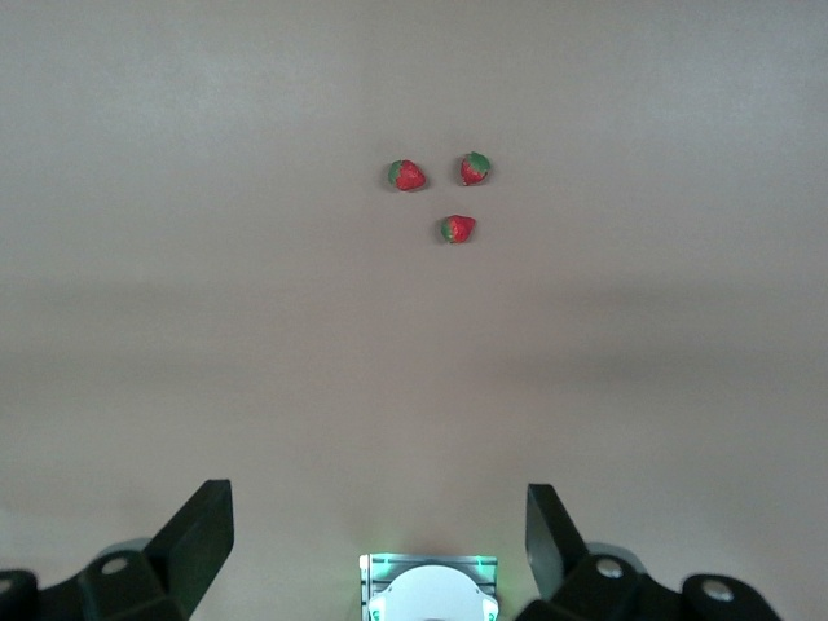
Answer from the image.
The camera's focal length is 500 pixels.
Prompt: Need to align with the small red strawberry @ 404,174: what's my horizontal and vertical correction, in inches? Roughly is fine.
Response: right 0; up 6

Prompt: how far ahead of the gripper tips is the small red strawberry @ 404,174 along its axis
Answer in inches. Roughly is fine. Digits only.
Response: 16

